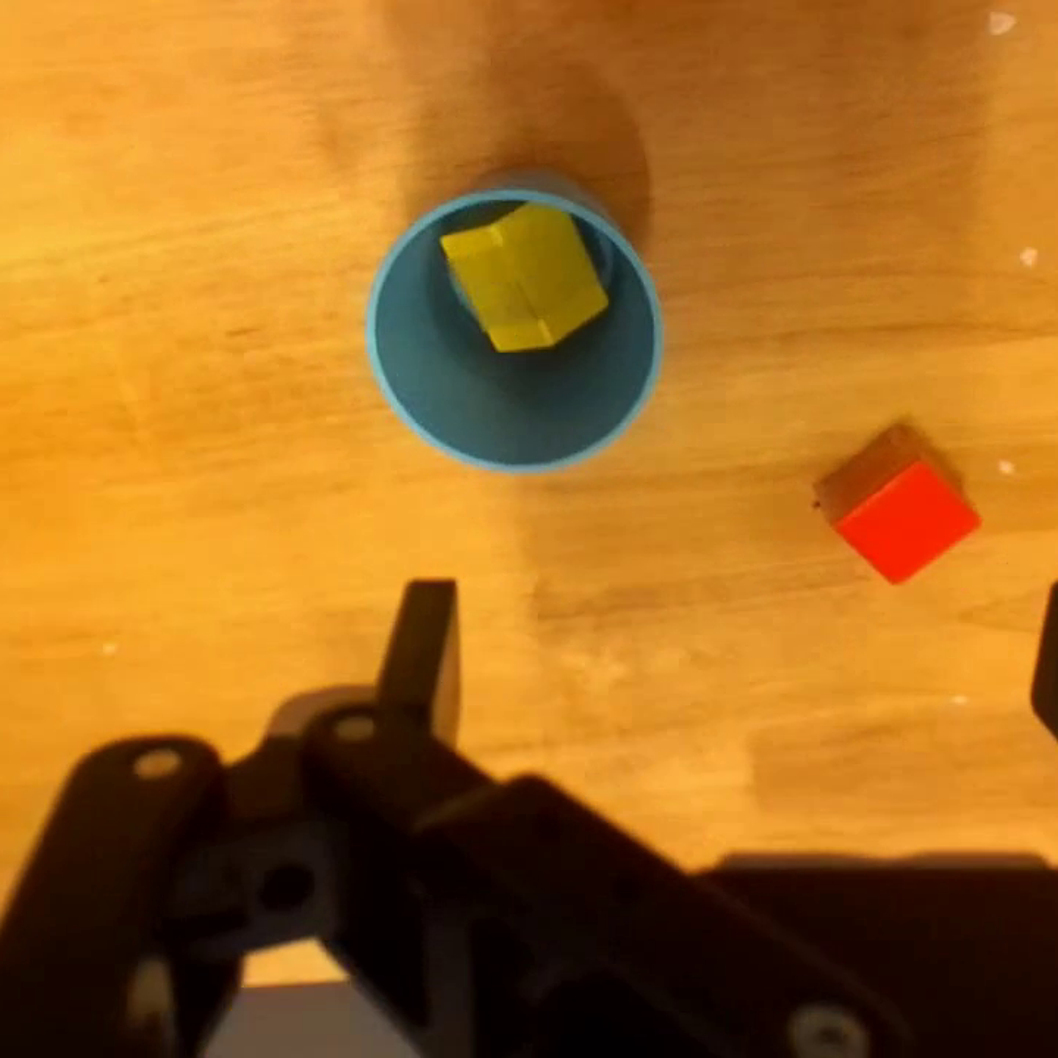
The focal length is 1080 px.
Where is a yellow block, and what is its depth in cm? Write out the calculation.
Location: (525, 281)
Opposite edges: (500, 218), (555, 344)
Size in pixels = sqrt((555 - 500)^2 + (344 - 218)^2) = 137 px
Real size ≈ 3.9 cm
Depth = focal length * real size / size in pixels = 1080 * 3.9 / 137 = 30.7 cm
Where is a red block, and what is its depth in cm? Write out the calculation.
Location: (898, 509)
Opposite edges: (857, 451), (940, 556)
Size in pixels = sqrt((940 - 857)^2 + (556 - 451)^2) = 134 px
Real size ≈ 4.6 cm
Depth = focal length * real size / size in pixels = 1080 * 4.6 / 134 = 37.1 cm
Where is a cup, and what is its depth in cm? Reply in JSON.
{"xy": [510, 425], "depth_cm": 31.9}
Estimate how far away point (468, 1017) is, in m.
0.10
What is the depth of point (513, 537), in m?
0.41
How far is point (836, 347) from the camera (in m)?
0.37
